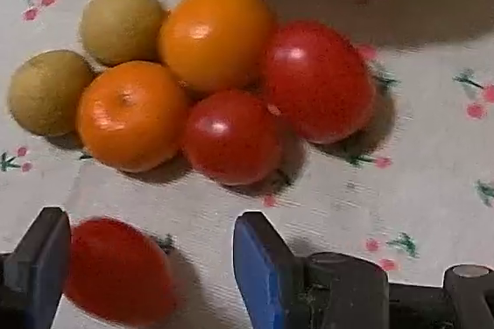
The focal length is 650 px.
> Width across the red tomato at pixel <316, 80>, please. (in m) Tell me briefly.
Close to 0.037m.
